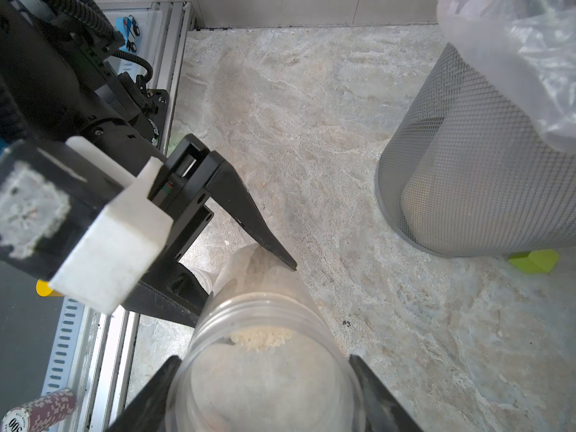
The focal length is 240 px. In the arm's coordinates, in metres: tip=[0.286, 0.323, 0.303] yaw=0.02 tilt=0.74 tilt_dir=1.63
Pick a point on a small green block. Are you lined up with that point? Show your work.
Small green block: at (537, 261)
Going straight down, the gripper lands at: (267, 318)
Gap right in the picture ≈ 0.371 m
Gap up in the picture ≈ 0.076 m
Picture right, in the arm's axes = (cos(yaw), sin(yaw)) = (cos(0.02), sin(0.02)) = (1.000, 0.020)
Picture up, in the arm's axes = (-sin(yaw), cos(yaw)) = (-0.020, 1.000)
Move = gap right * picture right + gap up * picture up = 0.371 * (1.000, 0.020) + 0.076 * (-0.020, 1.000) = (0.369, 0.083) m
Target = tip + move = (0.286, 0.323) + (0.369, 0.083) = (0.655, 0.406) m
Distance to move = sqrt(0.369^2 + 0.083^2) = 0.378 m
Lined up (within 0.02 m)? 0.378 >= 0.02, so no
